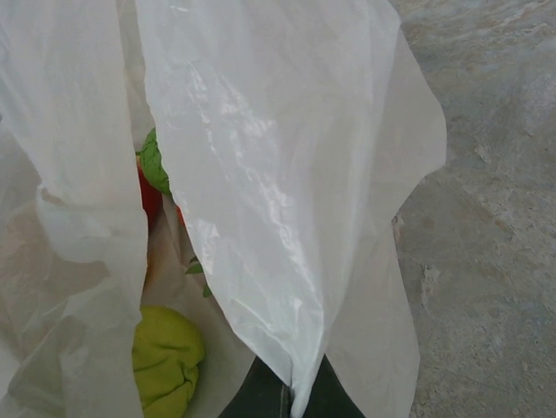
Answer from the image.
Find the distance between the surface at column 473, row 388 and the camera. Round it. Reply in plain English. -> In this image, the depth of the surface at column 473, row 388 is roughly 15 centimeters.
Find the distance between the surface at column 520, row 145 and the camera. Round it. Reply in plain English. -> In this image, the depth of the surface at column 520, row 145 is roughly 21 centimeters.
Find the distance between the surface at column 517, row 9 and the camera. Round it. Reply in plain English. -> In this image, the depth of the surface at column 517, row 9 is roughly 27 centimeters.
